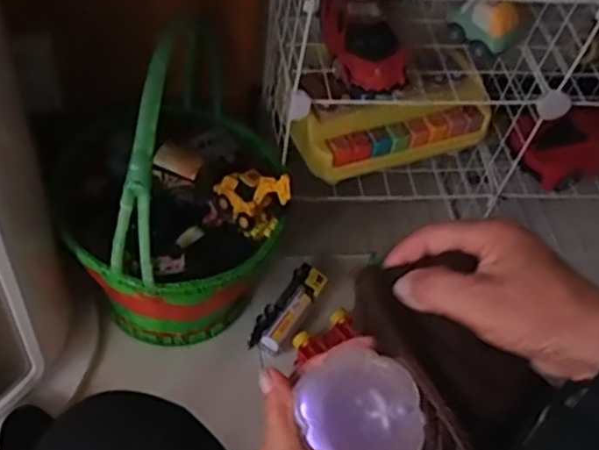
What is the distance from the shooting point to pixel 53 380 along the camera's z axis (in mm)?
804

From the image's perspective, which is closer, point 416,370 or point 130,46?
point 416,370

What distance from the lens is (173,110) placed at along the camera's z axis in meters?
0.809

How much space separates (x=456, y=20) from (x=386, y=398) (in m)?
0.622

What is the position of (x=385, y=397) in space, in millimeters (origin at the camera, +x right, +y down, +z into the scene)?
(42, 86, 336)

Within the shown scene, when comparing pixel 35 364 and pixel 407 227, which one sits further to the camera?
pixel 407 227

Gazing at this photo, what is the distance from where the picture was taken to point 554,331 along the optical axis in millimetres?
330

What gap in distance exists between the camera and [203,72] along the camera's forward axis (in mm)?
840

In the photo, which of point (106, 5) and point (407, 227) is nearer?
point (106, 5)

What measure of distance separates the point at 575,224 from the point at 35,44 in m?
0.846

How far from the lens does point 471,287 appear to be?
13.43 inches

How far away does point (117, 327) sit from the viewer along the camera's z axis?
2.890ft

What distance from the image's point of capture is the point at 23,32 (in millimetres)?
728

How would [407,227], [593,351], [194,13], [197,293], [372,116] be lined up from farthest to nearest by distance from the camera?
[407,227]
[372,116]
[194,13]
[197,293]
[593,351]

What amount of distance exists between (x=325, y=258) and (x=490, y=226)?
0.625m

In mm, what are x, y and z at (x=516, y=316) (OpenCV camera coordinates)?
(105, 45, 335)

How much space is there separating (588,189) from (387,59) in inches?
16.39

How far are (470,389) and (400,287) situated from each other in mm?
64

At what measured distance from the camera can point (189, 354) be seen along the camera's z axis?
2.926 ft

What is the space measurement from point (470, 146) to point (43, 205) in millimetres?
557

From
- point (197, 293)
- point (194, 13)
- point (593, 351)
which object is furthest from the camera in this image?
point (194, 13)

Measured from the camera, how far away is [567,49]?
2.756 feet

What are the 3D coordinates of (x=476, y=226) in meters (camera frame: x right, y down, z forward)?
(0.093, 0.001, 0.366)
